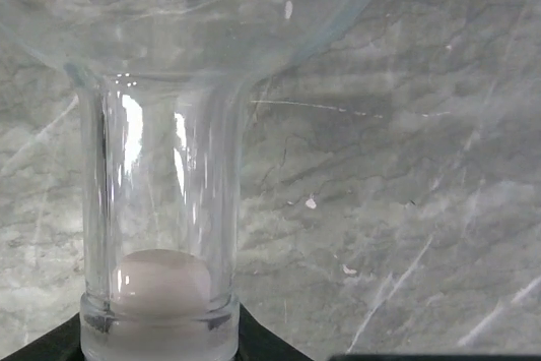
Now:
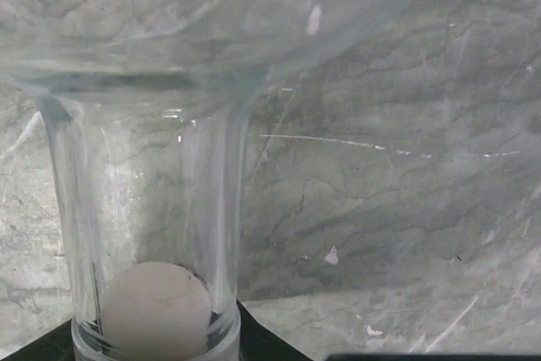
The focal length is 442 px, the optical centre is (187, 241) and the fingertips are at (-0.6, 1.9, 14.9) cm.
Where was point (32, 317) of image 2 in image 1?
[70, 259]
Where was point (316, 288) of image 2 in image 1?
[299, 230]
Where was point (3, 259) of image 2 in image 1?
[50, 207]
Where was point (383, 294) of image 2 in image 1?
[354, 235]
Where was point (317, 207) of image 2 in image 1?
[296, 160]
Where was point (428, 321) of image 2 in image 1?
[394, 260]
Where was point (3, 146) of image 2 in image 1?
[57, 112]
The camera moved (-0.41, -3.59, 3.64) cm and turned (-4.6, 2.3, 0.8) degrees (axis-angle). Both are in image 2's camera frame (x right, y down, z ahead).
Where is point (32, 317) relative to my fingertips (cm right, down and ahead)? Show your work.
Match in image 1: (70, 259)
Lens distortion: small
With the camera's turn undone = (70, 259) rotated by (4.6, -2.3, -0.8) degrees = (51, 225)
Shift in y = 225 − 317 = -92 px
Pixels from centre = 225 − 241 = -16 px
Depth = (focal length × move down − pixels from centre × move ahead) ÷ shift = (442 × (-3.59) − (-16) × 3.64) ÷ (-92) = (-1586.78 − (-58.24)) ÷ (-92) = -1528.54 ÷ (-92) = 16.6 cm
Right of the camera = (x − centre x) × depth ÷ focal length = (32 − 187) × 16.6 ÷ 442 = -5.8 cm
Down from the camera = (y − centre y) × depth ÷ focal length = (317 − 241) × 16.6 ÷ 442 = 2.9 cm
Offset = (right, down, depth) − fingertips = (-5.8, 2.9, 16.6) − (-0.6, 1.9, 14.9) = (-5.2, 1.0, 1.7) cm
Would the fingertips close on that exact spot? no
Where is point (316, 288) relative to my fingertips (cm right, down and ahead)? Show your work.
Match in image 1: (299, 230)
Lens distortion: small
With the camera's turn undone = (299, 230) rotated by (4.6, -2.3, -0.8) degrees = (280, 193)
Shift in y = 193 − 288 = -95 px
Pixels from centre = 193 − 241 = -48 px
Depth = (focal length × move down − pixels from centre × move ahead) ÷ shift = (442 × (-3.59) − (-48) × 3.64) ÷ (-95) = (-1586.78 − (-174.72)) ÷ (-95) = -1412.06 ÷ (-95) = 14.9 cm
Right of the camera = (x − centre x) × depth ÷ focal length = (316 − 187) × 14.9 ÷ 442 = 4.3 cm
Down from the camera = (y − centre y) × depth ÷ focal length = (288 − 241) × 14.9 ÷ 442 = 1.6 cm
Offset = (right, down, depth) − fingertips = (4.3, 1.6, 14.9) − (-0.6, 1.9, 14.9) = (4.9, -0.3, 0.0) cm
Would the fingertips close on that exact spot? maybe
